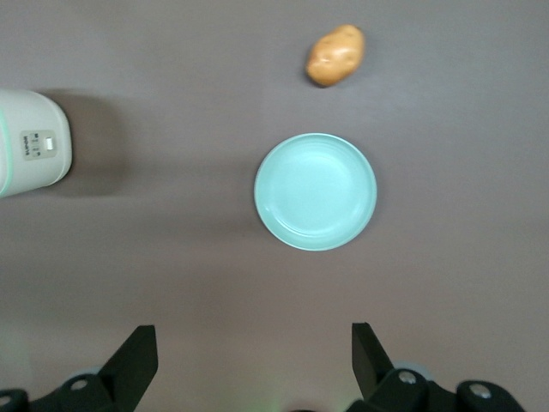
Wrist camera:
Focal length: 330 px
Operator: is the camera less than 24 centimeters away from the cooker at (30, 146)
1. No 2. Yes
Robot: 1. No
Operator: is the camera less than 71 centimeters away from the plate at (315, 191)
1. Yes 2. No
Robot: 1. Yes
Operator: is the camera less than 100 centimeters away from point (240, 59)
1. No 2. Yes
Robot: 2. Yes
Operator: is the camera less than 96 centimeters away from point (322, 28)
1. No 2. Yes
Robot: 2. Yes
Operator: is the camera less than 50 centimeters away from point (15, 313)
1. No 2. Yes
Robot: 1. No
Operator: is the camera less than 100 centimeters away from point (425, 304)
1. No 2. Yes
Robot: 2. Yes
